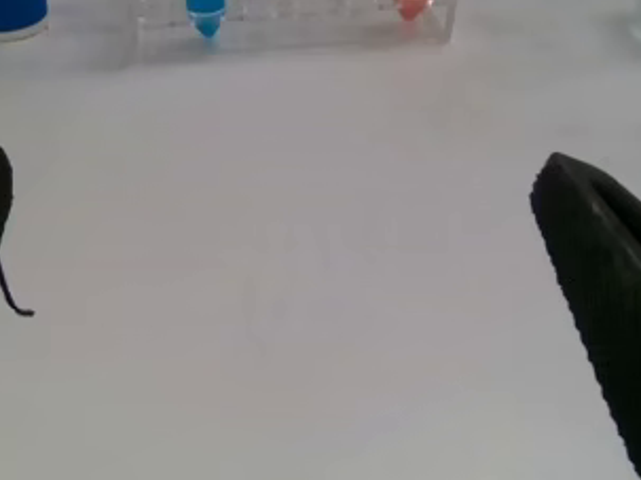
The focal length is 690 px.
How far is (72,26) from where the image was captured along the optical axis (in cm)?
51.1

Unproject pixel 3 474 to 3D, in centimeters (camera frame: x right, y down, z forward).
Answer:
(-12.1, 9.0, 25.1)

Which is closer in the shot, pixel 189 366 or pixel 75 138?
pixel 189 366

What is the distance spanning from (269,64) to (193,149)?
107mm

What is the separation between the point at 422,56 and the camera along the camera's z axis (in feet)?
1.58

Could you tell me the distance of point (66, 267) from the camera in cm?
32.7

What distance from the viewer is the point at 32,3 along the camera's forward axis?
0.48 m

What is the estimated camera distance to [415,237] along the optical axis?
1.157ft

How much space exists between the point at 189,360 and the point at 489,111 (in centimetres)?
25.0

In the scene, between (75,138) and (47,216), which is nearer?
(47,216)

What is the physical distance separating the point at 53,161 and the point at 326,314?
0.19 metres

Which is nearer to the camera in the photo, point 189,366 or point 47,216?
point 189,366

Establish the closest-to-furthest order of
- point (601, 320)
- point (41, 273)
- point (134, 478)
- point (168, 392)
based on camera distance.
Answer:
point (601, 320) → point (134, 478) → point (168, 392) → point (41, 273)

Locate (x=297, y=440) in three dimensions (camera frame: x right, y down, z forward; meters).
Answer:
(-0.010, 0.077, 0.270)

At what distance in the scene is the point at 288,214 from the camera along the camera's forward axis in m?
0.36

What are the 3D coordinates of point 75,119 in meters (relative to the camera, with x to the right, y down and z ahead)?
(-0.158, -0.077, 0.419)

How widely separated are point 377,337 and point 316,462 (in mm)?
65

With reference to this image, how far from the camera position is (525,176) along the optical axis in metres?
0.39

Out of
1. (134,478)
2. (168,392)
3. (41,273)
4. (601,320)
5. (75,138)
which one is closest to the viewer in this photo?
(601,320)

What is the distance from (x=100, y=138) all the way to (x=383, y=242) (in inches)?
7.30

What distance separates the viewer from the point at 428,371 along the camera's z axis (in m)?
0.30

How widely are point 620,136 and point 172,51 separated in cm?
29.3

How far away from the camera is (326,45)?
0.49 m
